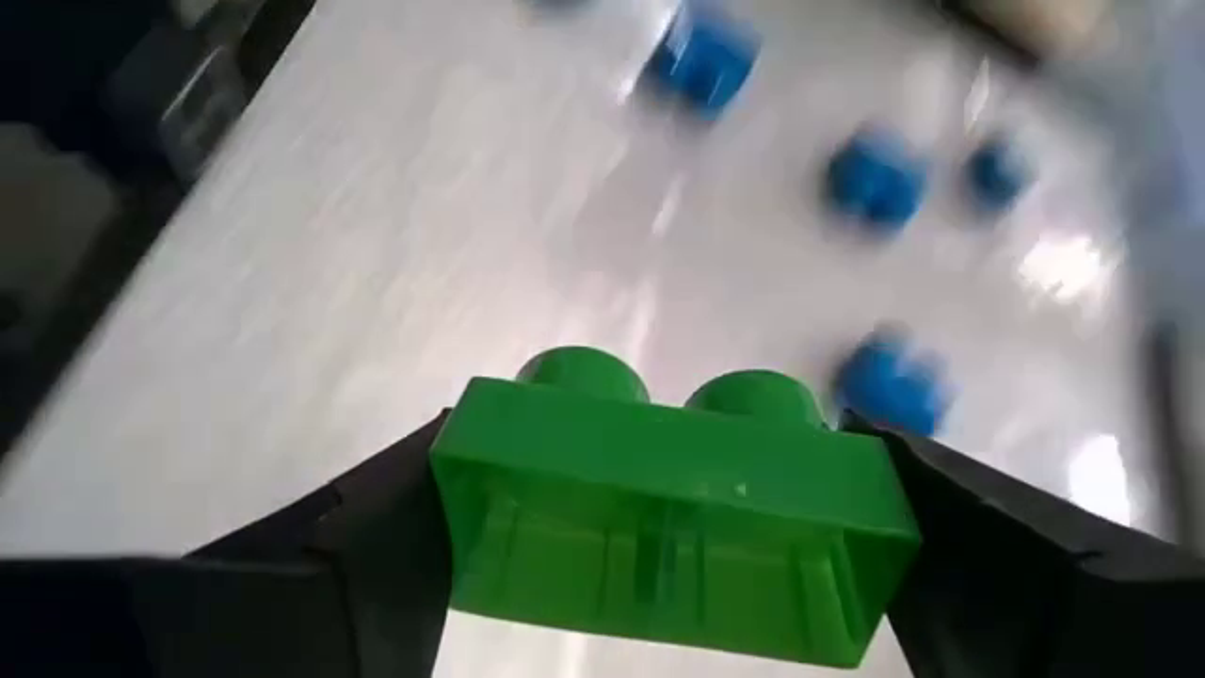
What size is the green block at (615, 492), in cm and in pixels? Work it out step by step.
Real span ≈ 6.3 cm
Opposite edges: (433, 467), (918, 535)
Apparent span = √((918 - 433)² + (535 - 467)²) = 490 px
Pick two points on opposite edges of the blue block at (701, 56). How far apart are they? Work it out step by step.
Real span ≈ 6.1 cm
Opposite edges: (666, 34), (743, 83)
Apparent span = √((743 - 666)² + (83 - 34)²) = 91 px
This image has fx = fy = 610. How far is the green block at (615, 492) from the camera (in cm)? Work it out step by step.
Depth = focal length · real span / apparent span = 610 · 6.3 / 490 = 7.8 cm
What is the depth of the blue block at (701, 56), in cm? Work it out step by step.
Depth = focal length · real span / apparent span = 610 · 6.1 / 91 = 40.9 cm
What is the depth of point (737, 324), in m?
0.391
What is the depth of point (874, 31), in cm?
54.8
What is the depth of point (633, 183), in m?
0.394
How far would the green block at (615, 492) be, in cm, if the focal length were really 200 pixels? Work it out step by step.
Depth = focal length · real span / apparent span = 200 · 6.3 / 490 = 2.6 cm
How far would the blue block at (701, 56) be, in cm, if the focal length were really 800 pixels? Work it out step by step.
Depth = focal length · real span / apparent span = 800 · 6.1 / 91 = 53.6 cm
